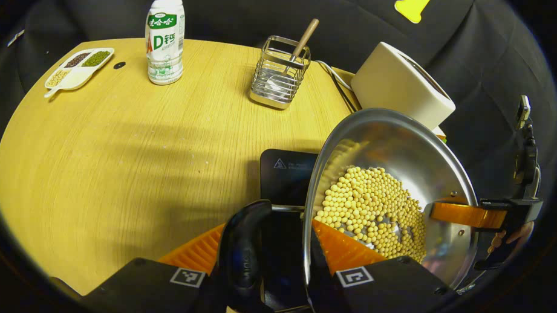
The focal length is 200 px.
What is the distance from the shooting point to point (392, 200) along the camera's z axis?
217 millimetres

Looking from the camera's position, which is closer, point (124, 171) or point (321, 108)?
point (124, 171)

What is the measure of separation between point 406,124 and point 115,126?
0.397m

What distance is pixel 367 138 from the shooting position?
205 mm

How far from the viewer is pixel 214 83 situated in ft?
1.032

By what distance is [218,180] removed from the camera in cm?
22.2

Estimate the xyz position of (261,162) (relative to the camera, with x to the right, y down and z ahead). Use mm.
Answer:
(-17, 7, 192)

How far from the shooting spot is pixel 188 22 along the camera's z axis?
37.0 centimetres

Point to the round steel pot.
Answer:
(398, 159)

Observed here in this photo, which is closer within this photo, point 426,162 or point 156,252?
point 156,252

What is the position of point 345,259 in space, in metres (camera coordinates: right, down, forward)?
(0.036, 0.063, 0.085)

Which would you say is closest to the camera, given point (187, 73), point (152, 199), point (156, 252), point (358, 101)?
point (156, 252)

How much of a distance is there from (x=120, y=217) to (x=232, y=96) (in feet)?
0.882

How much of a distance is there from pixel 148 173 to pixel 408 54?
906 millimetres

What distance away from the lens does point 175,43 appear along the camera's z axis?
21.8cm

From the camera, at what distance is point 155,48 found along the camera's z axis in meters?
0.204

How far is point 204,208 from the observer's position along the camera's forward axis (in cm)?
19.7

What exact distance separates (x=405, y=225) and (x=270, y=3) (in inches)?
23.96
